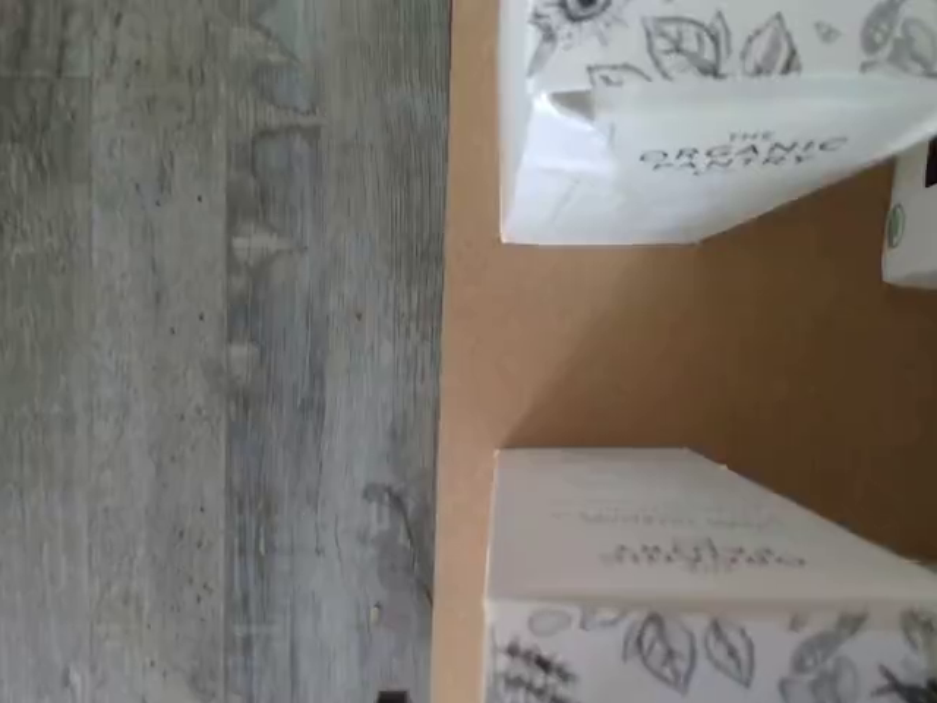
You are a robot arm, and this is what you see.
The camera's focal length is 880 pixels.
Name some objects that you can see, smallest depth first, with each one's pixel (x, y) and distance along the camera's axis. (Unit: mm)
white printed box: [628, 122], 119 mm
white printed box: [644, 576], 126 mm

